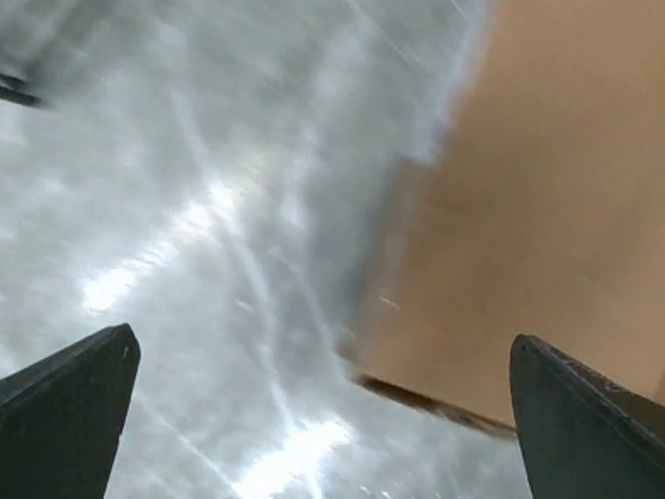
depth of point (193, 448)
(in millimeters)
313 mm.
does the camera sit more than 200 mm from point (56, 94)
Yes.
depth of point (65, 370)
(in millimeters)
114 mm.
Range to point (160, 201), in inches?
11.9 in.
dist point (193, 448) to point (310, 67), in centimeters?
18.4 cm.
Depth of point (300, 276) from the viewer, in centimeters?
30.5 cm.
